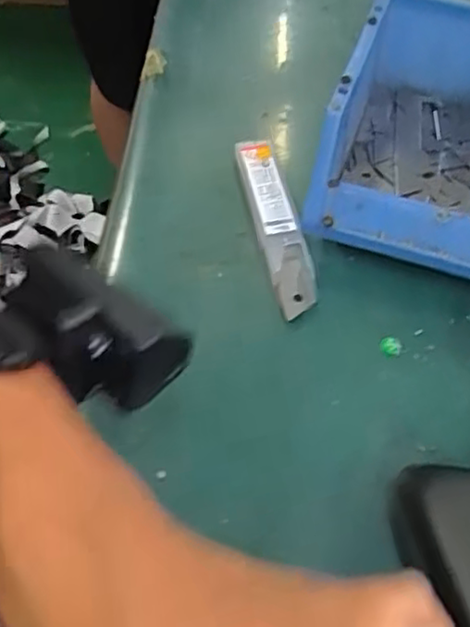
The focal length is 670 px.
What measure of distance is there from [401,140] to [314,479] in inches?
9.33

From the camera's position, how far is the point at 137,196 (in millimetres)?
424

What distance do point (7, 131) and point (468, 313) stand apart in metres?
1.271

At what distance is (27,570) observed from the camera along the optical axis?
0.543 ft

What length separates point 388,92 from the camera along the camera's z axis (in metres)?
0.453

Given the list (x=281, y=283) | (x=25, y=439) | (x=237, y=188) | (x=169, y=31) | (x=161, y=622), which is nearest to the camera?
(x=161, y=622)

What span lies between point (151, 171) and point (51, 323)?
0.748 feet

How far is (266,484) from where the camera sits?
12.41 inches

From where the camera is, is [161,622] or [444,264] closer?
[161,622]

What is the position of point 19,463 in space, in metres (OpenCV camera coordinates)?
(-0.056, 0.039, 0.183)

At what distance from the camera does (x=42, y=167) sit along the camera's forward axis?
1.335m

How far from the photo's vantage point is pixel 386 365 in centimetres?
35.1

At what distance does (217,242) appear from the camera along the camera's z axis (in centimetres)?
39.2

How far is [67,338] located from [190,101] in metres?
0.288

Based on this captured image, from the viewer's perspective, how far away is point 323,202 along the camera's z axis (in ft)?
1.192

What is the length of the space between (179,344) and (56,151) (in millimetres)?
1173

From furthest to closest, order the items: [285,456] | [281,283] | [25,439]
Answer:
[281,283], [285,456], [25,439]

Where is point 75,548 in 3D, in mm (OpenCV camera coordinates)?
(-39, 57, 172)

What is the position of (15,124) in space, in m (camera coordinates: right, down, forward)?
(-0.475, -0.410, 1.437)

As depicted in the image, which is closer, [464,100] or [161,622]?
[161,622]

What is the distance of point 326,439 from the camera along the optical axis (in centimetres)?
32.8

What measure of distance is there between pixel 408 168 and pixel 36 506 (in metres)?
0.319
